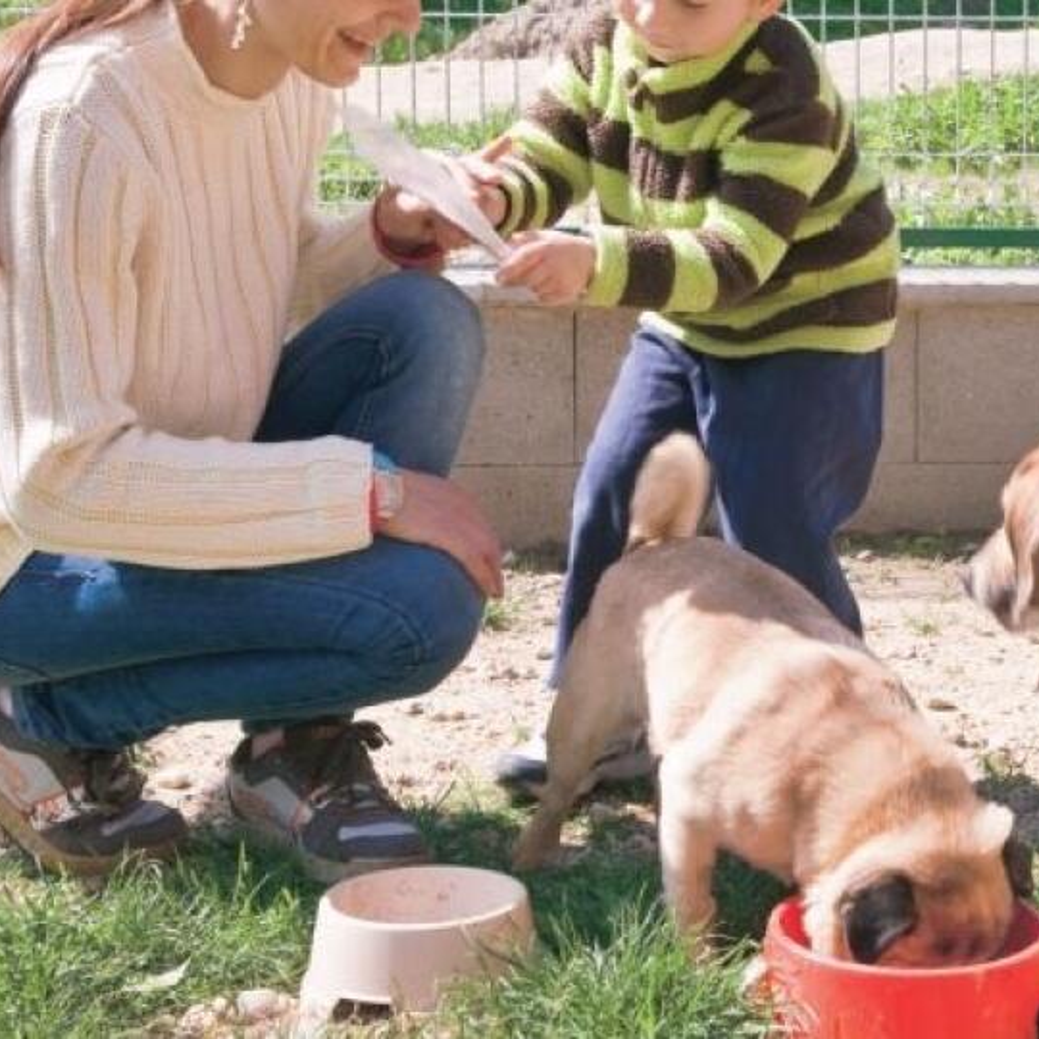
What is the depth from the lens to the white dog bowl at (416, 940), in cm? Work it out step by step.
Edge pixels: (311, 941), (534, 935)
Physical size across the view ≈ 34.0 cm
Apparent size = √((534 − 311)² + (941 − 935)²) = 223 px
Focal length ≈ 2680 px
Depth = focal length × physical size ÷ apparent size = 2680 × 34.0 ÷ 223 = 408.6 cm
